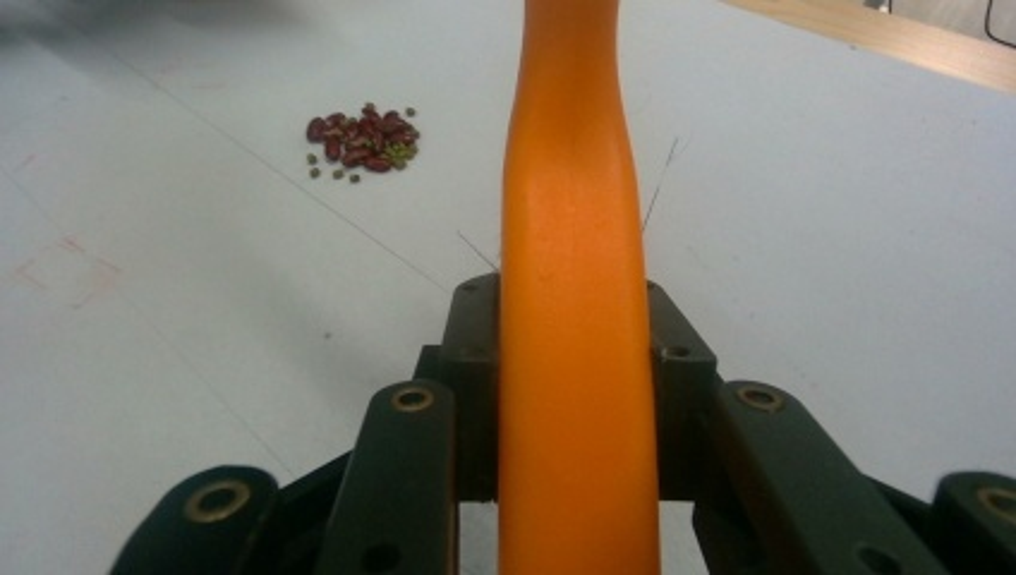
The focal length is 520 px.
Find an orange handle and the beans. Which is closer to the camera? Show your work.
Orange handle: at (576, 298), depth ≈ 8.1 cm
Beans: at (363, 142), depth ≈ 27.7 cm
Depths: 8.1 < 27.7
Closer to the camera: orange handle
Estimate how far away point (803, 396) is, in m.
0.197
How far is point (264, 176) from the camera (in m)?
0.270
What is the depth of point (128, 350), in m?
0.212
